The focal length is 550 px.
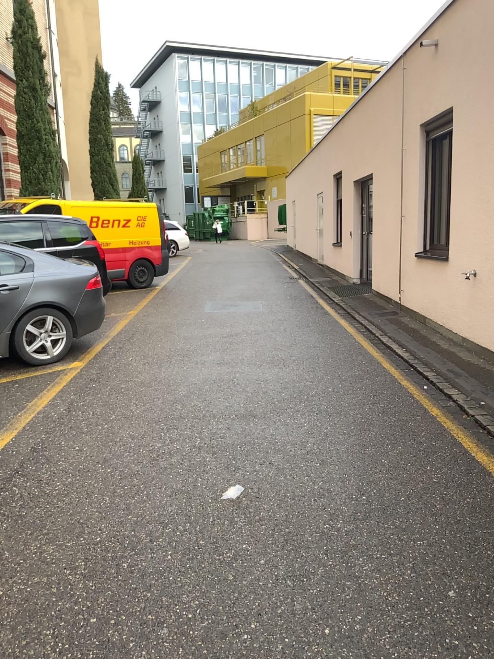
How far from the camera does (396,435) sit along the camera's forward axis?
394 centimetres

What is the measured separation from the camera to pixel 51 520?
113 inches

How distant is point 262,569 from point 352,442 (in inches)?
60.0

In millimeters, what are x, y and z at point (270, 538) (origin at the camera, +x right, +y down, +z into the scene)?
(119, 1060, 2699)

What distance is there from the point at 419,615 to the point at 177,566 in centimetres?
105

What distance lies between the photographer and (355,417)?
4.28m

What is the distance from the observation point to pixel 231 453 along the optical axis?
3.64 metres

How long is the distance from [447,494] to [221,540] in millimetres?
1339

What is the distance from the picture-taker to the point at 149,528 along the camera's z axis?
9.15 feet

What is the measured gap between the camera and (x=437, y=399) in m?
4.69

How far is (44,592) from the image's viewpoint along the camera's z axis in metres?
2.33

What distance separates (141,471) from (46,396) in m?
1.69

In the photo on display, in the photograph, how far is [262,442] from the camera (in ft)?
12.5

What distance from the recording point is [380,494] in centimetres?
312

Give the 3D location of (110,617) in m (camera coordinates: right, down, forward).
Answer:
(-0.54, 1.18, 2.19)

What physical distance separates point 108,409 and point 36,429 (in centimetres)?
57

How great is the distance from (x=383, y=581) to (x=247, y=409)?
7.04 feet

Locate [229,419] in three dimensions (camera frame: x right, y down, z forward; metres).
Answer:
(-0.13, 0.74, 4.19)
